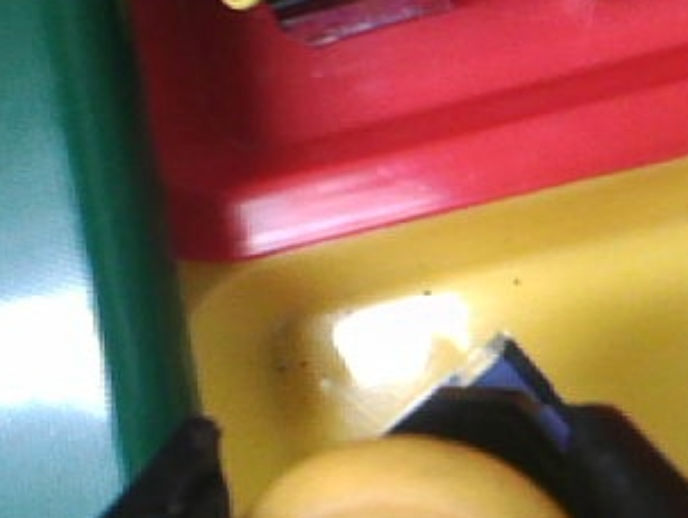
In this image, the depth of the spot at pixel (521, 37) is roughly 230 millimeters.
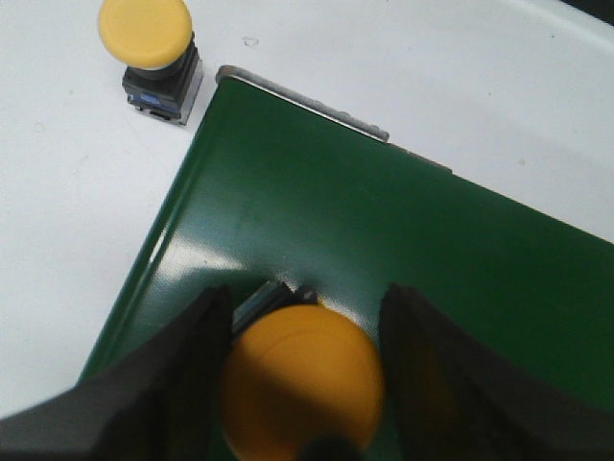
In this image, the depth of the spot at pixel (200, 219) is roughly 197 millimeters.
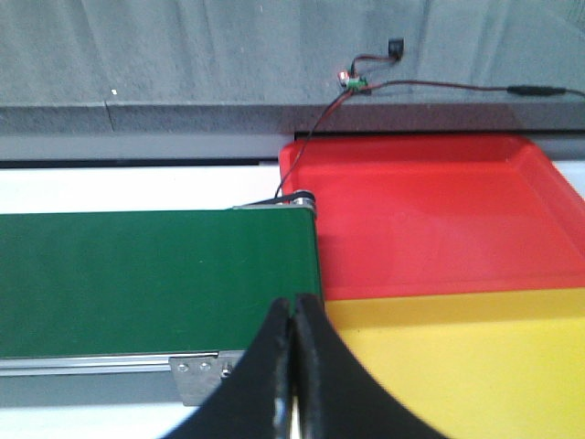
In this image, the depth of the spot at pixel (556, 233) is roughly 493 millimeters.
